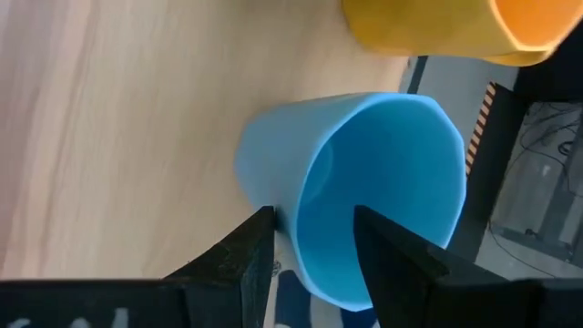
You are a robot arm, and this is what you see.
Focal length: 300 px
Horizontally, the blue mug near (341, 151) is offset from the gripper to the right.
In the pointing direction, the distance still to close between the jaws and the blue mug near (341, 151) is 7.6 cm.
